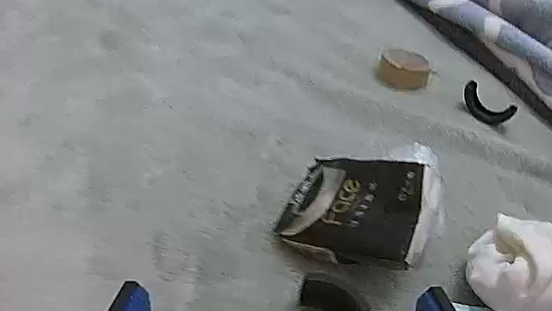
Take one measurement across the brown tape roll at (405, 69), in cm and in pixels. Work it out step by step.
True size ≈ 4.9 cm
Edges: (377, 63), (430, 76)
Size in pixels = √((430 − 377)² + (76 − 63)²) = 55 px
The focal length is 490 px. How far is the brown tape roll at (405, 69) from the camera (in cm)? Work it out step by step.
Distance from the camera = focal length × true size ÷ size in pixels = 490 × 4.9 ÷ 55 = 43.7 cm
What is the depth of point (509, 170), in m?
0.337
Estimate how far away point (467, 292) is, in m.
0.239
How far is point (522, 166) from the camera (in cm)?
34.0
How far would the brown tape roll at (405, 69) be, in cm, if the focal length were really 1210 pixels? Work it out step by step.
Distance from the camera = focal length × true size ÷ size in pixels = 1210 × 4.9 ÷ 55 = 107.8 cm
